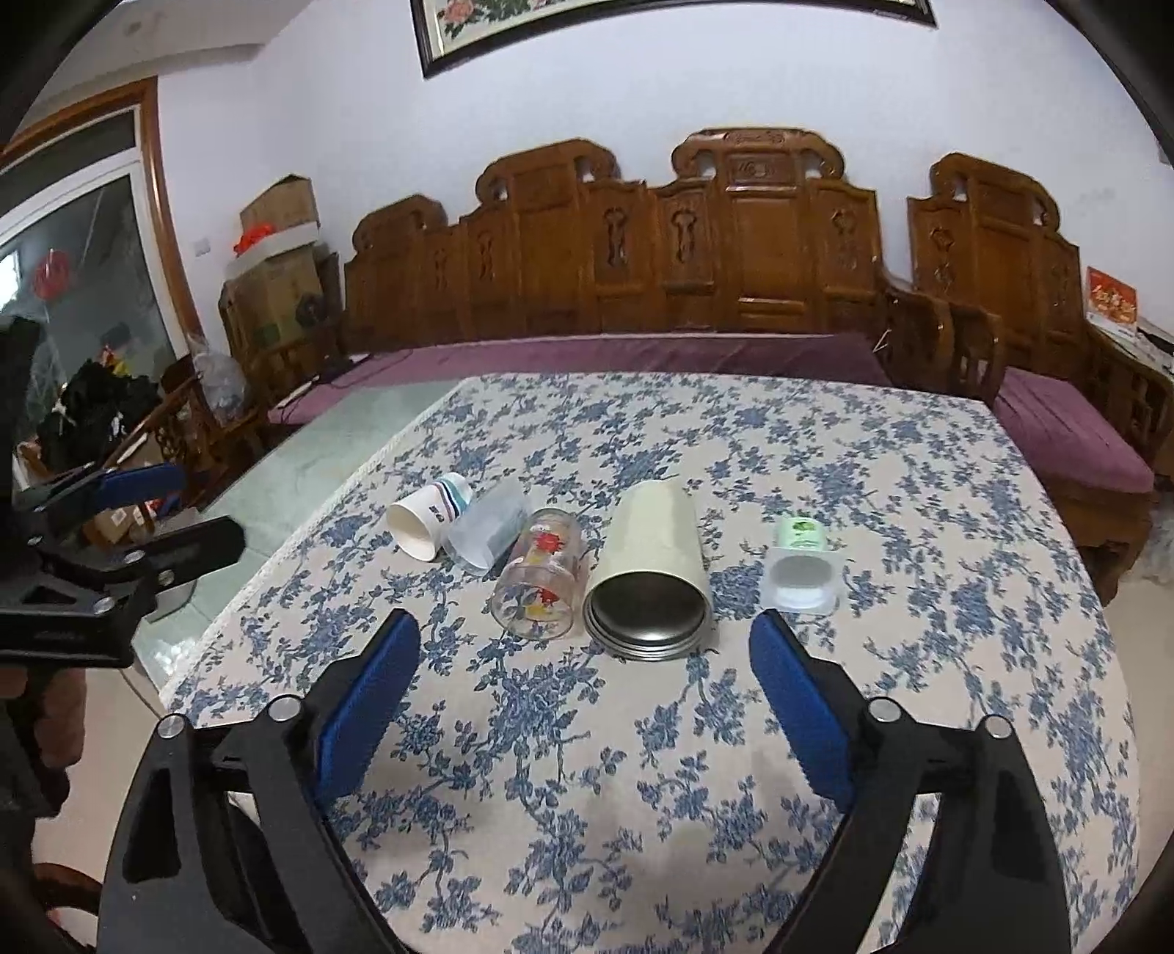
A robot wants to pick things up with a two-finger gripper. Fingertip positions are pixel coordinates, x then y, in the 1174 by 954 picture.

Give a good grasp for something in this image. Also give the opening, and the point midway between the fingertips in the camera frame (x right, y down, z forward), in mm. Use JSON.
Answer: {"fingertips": [[594, 553], [711, 543]], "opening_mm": 90, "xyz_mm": [52, 41, 340]}

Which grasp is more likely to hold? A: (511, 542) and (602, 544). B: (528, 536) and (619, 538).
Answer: A

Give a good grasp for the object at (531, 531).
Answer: [[501, 564], [599, 565]]

